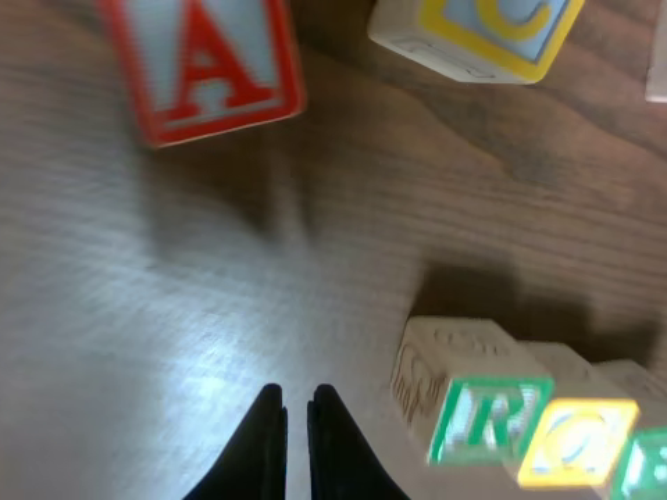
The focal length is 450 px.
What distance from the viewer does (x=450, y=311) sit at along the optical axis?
0.144 m

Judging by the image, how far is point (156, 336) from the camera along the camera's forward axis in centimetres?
12.4

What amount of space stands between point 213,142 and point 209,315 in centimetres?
4.8

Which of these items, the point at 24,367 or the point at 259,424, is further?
the point at 24,367

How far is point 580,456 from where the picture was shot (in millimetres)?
135

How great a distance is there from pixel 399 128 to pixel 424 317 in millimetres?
58

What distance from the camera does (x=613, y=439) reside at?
0.135 meters

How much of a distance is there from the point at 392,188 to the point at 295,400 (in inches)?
2.87

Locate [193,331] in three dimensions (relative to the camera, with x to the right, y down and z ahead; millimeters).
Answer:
(-40, 23, 126)

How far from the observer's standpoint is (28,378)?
120 millimetres

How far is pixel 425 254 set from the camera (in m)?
0.135

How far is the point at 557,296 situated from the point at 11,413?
0.171 metres

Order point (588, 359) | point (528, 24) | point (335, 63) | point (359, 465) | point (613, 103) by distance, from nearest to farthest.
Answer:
1. point (359, 465)
2. point (528, 24)
3. point (335, 63)
4. point (613, 103)
5. point (588, 359)

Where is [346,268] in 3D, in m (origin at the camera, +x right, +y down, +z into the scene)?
(0.003, 0.005, 0.130)

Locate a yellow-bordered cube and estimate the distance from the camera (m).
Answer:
(492, 21), 0.085 m

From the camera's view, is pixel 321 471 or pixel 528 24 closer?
pixel 321 471

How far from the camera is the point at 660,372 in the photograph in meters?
0.175

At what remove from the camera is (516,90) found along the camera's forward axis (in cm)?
12.3
